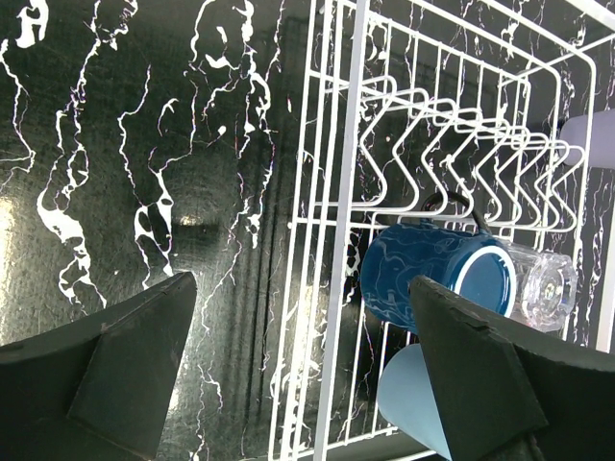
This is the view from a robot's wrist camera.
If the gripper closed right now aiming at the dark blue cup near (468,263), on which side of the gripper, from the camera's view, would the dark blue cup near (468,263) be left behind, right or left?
right
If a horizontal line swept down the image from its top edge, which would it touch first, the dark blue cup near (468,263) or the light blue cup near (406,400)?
the dark blue cup
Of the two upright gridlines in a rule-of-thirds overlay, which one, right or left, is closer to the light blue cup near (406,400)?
right
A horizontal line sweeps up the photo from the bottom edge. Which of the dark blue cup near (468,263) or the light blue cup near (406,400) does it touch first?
the light blue cup
